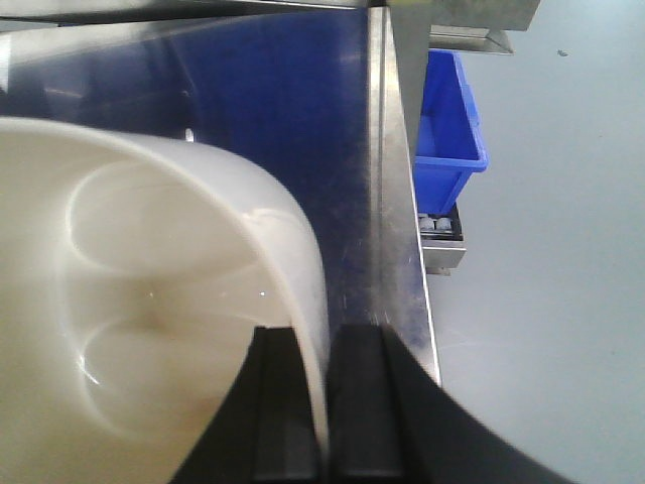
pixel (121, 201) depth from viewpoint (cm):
16.2
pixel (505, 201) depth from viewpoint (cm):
140.6
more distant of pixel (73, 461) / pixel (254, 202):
pixel (73, 461)
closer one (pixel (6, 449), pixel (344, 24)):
pixel (6, 449)
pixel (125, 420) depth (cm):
17.0
